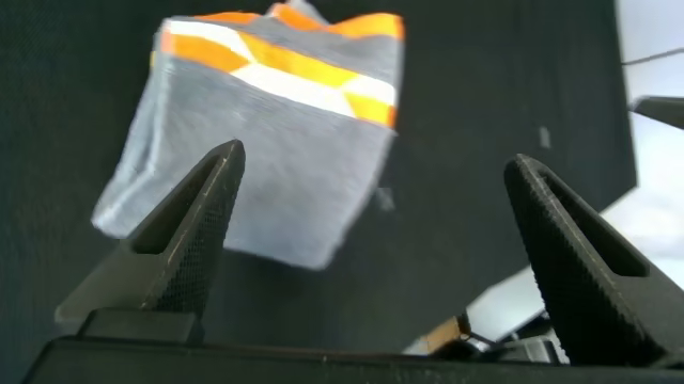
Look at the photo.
From the camera's viewpoint, the farther of point x=459, y=315 and point x=284, y=179 is point x=459, y=315.
The distance from the camera to point x=632, y=251 is 79 mm.
Given point x=490, y=256 and point x=314, y=190, the farther one from the lens is point x=490, y=256.
From the look of it, point x=42, y=79 is 239 mm from the camera.
The camera is separated from point x=584, y=108 by 590 mm.
Straight-line distance, point x=314, y=190 to point x=632, y=251: 188 mm.
